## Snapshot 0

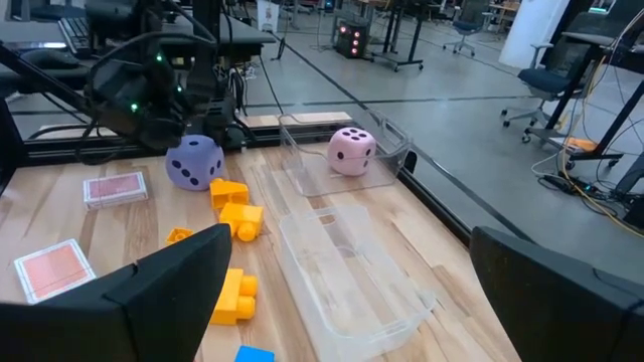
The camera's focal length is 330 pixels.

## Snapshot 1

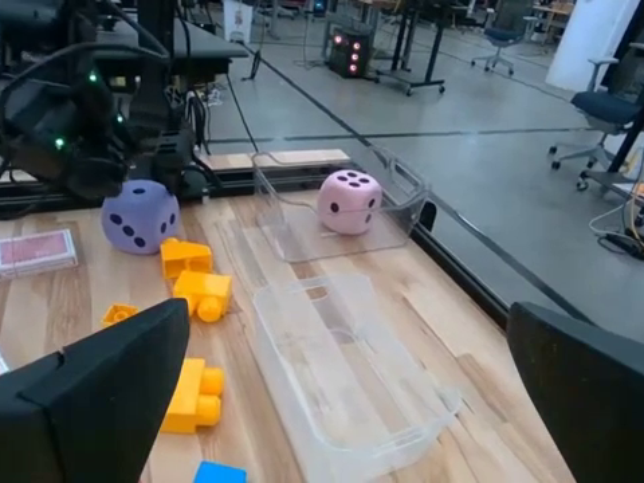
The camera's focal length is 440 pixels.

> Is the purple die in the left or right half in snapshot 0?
left
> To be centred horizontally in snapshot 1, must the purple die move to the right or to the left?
right
